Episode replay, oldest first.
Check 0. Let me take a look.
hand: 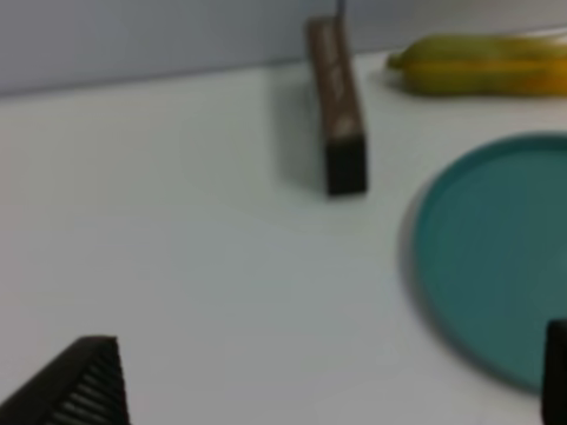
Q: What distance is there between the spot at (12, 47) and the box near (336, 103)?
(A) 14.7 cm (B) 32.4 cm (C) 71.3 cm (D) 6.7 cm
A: B
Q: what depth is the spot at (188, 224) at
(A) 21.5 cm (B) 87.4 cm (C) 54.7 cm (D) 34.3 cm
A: C
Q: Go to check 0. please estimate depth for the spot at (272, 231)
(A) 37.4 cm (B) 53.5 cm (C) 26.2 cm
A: B
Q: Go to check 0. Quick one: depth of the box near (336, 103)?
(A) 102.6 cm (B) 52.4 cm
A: B
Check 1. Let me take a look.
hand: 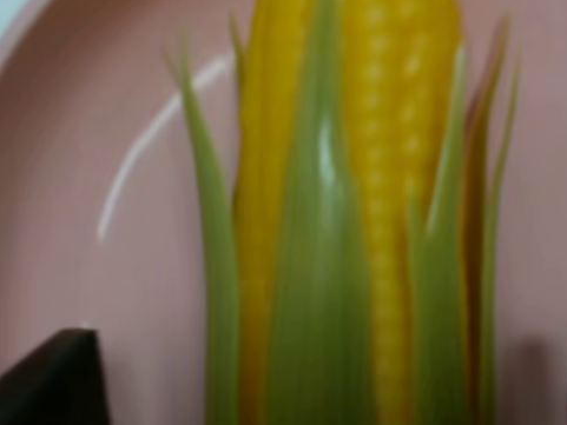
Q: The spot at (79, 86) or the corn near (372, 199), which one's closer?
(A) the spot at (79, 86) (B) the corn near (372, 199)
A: B
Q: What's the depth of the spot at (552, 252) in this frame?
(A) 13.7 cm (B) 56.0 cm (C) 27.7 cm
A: A
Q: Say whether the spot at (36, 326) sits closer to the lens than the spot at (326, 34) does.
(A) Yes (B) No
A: B
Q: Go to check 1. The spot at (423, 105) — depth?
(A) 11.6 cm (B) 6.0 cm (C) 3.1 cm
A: A
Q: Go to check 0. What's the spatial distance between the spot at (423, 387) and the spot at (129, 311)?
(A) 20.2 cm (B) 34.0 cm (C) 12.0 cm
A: A
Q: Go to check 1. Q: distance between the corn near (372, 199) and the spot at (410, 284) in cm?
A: 1.5 cm.
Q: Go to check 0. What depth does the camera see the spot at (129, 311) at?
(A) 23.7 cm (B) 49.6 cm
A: B
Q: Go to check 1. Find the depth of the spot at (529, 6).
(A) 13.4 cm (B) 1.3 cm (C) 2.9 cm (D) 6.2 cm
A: A
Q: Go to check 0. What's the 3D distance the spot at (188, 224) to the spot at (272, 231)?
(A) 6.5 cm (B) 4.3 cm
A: A
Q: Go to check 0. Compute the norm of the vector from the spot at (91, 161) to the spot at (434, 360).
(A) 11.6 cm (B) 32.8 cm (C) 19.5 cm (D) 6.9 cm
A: B
